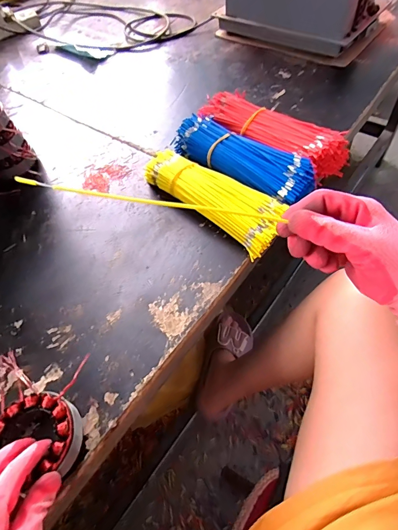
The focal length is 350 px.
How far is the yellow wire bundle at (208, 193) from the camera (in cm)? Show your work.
Edges: (158, 152), (274, 239)
Physical size ≈ 21.9 cm
Size in the image = √((274 − 158)² + (239 − 152)²) = 145 px
Distance = focal length × physical size / size in the image = 350 × 21.9 / 145 = 52.9 cm
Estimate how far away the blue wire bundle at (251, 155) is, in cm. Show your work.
Edges: (176, 131), (314, 188)
Physical size ≈ 24.0 cm
Size in the image = √((314 − 176)² + (188 − 131)²) = 149 px
Distance = focal length × physical size / size in the image = 350 × 24.0 / 149 = 56.4 cm
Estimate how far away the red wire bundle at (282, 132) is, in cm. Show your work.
Edges: (199, 110), (348, 162)
Physical size ≈ 27.5 cm
Size in the image = √((348 − 199)² + (162 − 110)²) = 158 px
Distance = focal length × physical size / size in the image = 350 × 27.5 / 158 = 60.9 cm
